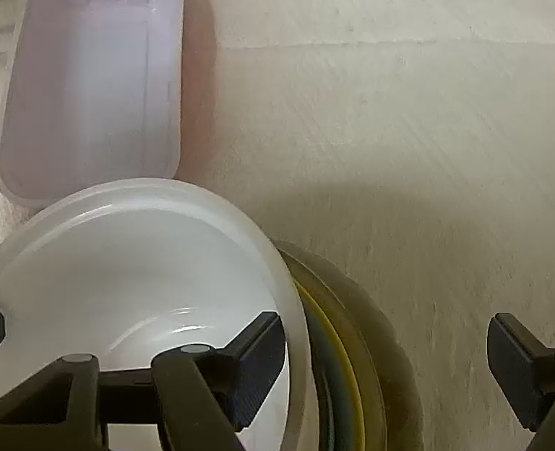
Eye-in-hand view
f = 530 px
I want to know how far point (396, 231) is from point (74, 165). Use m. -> 0.215
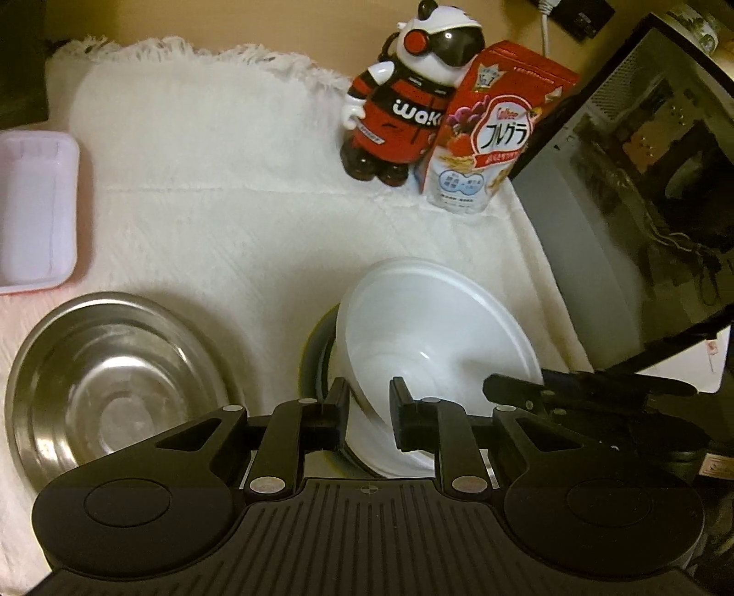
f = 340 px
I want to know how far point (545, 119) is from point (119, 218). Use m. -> 0.567
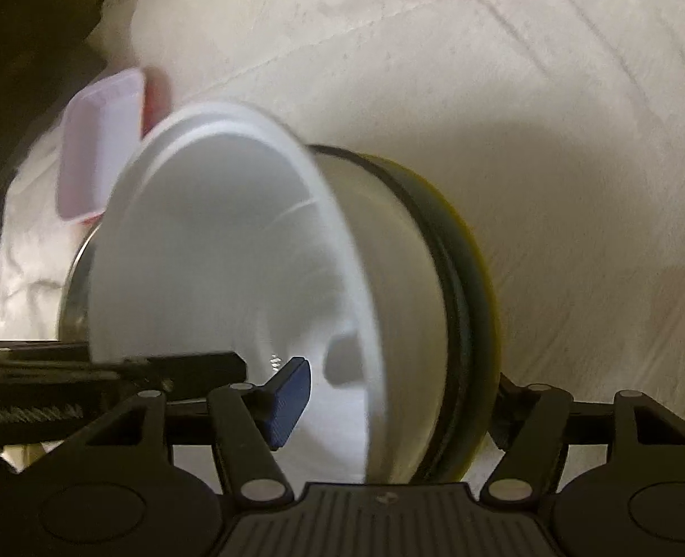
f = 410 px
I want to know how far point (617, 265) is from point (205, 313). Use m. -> 0.178
